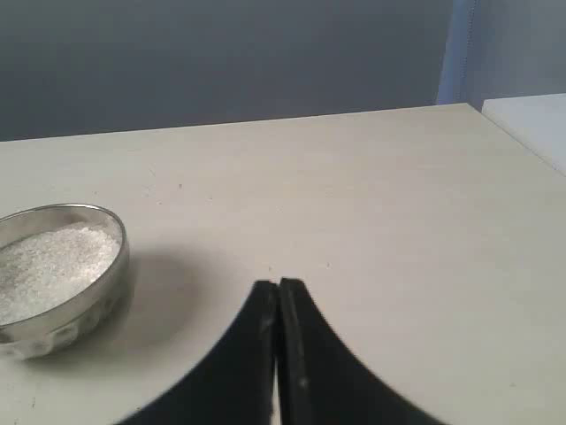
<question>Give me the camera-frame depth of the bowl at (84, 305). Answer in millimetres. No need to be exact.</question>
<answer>It's about 294 millimetres away.</answer>
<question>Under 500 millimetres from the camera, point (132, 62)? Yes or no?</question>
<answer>No.</answer>
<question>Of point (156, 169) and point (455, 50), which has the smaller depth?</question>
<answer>Point (156, 169).</answer>
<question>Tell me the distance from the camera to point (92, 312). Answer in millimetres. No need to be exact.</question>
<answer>I'd estimate 304 millimetres.</answer>
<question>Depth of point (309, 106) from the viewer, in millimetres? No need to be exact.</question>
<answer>It's about 930 millimetres away.</answer>
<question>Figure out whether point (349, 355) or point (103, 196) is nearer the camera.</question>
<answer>Point (349, 355), by the look of it.</answer>
